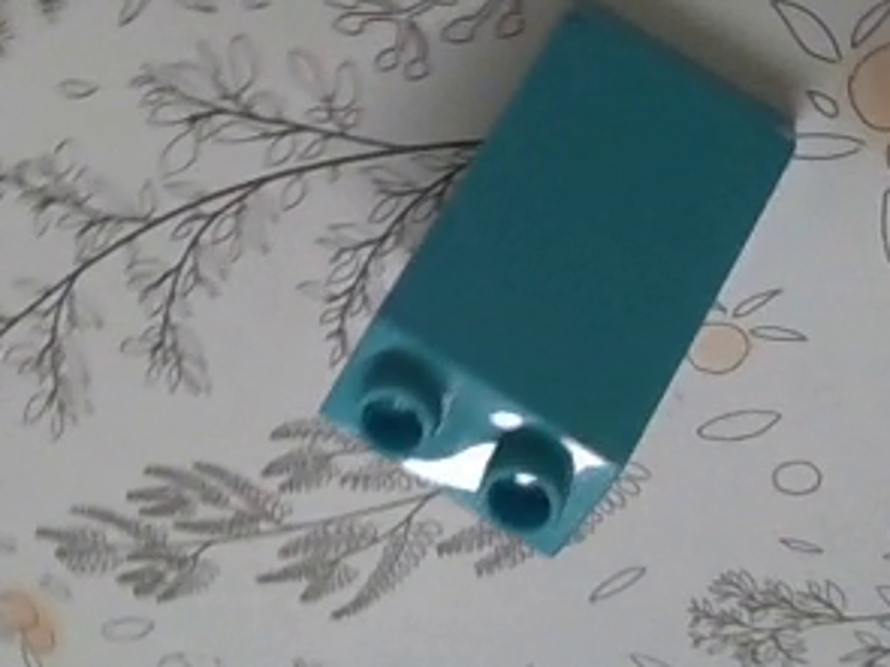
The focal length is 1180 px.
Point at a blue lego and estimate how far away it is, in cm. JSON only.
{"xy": [568, 276], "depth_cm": 13.1}
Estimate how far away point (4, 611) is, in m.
0.22
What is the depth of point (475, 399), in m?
0.13
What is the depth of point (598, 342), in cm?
13.0
